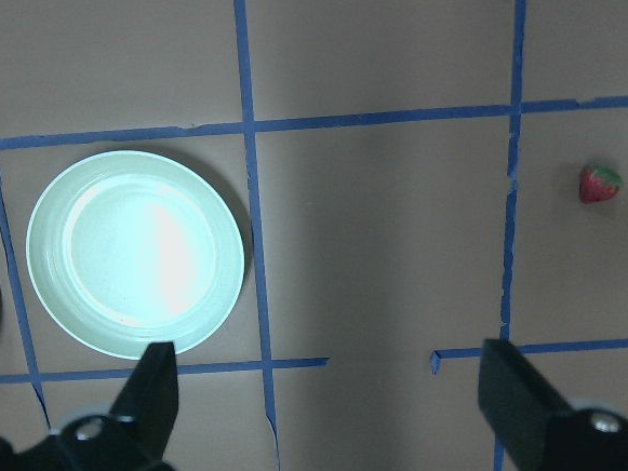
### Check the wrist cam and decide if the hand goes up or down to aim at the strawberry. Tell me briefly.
Needs to go up.

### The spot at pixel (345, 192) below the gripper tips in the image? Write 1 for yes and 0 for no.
0.

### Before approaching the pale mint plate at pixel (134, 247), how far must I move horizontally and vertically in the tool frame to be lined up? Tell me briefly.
Move 16.5 cm left and 4.1 cm down.

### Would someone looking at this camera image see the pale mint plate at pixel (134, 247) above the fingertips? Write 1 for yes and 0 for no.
1.

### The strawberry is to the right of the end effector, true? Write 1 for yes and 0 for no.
1

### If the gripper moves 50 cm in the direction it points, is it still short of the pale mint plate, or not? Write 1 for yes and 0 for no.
0

